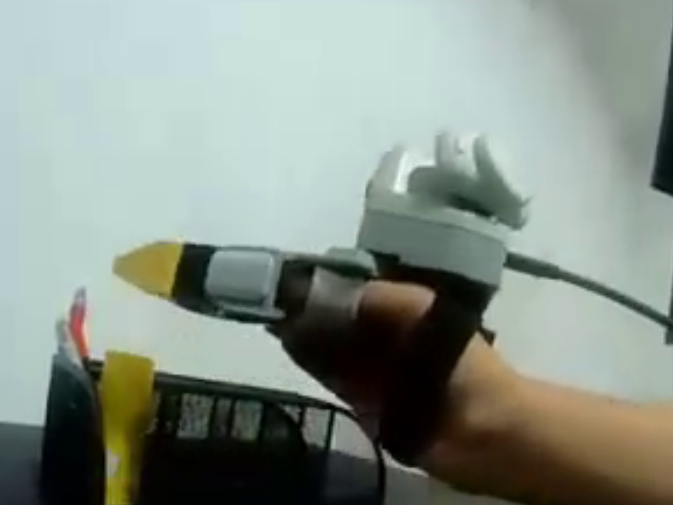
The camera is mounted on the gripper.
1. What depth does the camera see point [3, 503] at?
Approximately 241 millimetres
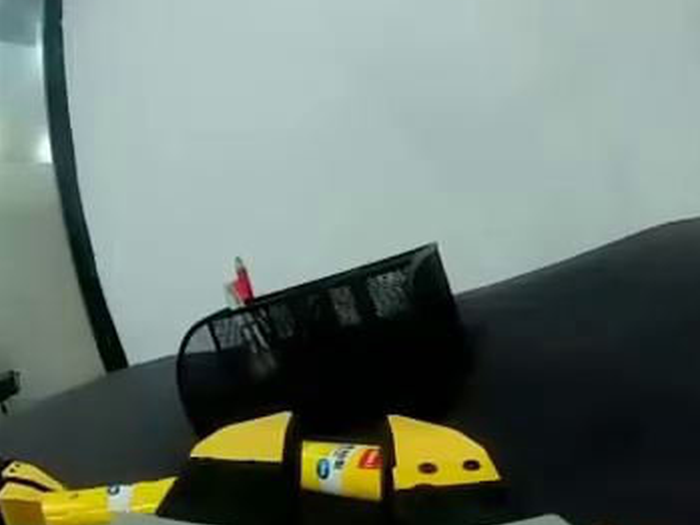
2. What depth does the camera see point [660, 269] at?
Approximately 336 millimetres
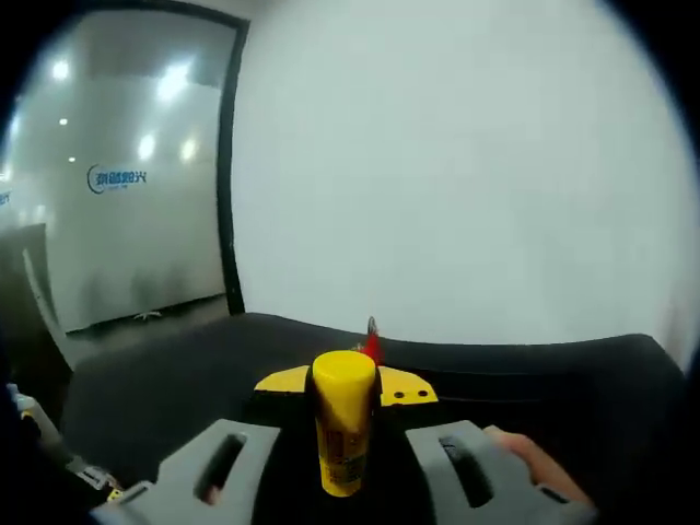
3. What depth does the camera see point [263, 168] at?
Approximately 656 millimetres
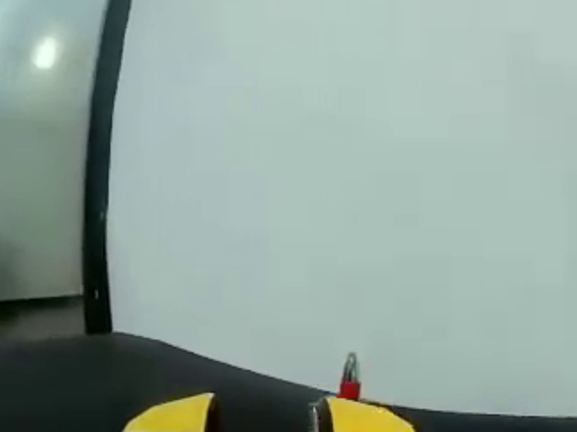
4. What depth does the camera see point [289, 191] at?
Approximately 529 millimetres
